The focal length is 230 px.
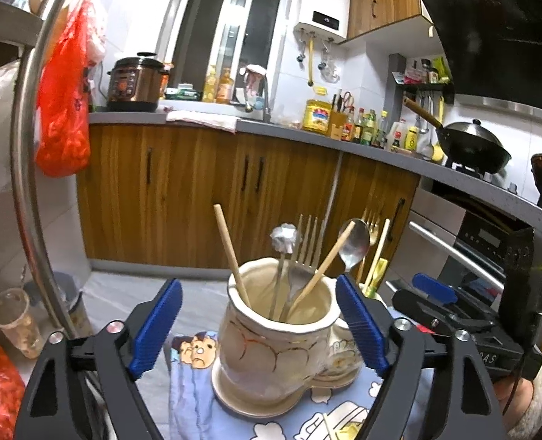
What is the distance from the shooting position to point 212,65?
127.9cm

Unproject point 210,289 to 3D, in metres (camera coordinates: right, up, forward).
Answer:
(-0.296, -0.345, 1.094)

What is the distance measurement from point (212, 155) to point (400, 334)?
0.917 metres

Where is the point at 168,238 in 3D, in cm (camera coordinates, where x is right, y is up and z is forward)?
(-46.0, -8.3, 97.6)

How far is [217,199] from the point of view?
966mm

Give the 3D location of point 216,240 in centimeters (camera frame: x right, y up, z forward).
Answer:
(-24.7, -9.6, 104.6)

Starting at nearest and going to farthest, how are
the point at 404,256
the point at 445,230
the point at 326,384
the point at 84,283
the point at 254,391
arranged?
the point at 254,391 < the point at 326,384 < the point at 445,230 < the point at 404,256 < the point at 84,283

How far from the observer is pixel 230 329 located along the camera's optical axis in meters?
0.151

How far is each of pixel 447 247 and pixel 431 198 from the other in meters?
0.165

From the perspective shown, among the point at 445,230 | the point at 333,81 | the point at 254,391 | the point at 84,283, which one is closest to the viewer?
the point at 254,391

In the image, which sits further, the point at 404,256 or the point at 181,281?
the point at 181,281

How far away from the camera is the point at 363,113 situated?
1.186 m

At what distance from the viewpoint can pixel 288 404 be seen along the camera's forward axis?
7.12 inches

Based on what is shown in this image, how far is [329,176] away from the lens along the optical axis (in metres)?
1.062

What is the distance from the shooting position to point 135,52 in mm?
897

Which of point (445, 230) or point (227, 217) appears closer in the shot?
point (445, 230)

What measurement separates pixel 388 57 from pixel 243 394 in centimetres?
182.4

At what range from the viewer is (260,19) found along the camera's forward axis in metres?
1.237

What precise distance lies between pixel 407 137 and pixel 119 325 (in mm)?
1474

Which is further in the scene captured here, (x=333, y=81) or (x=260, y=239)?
(x=333, y=81)

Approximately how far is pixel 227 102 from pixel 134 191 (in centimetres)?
86.1

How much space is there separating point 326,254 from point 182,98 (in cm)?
124.2

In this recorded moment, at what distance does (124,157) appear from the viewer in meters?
0.782
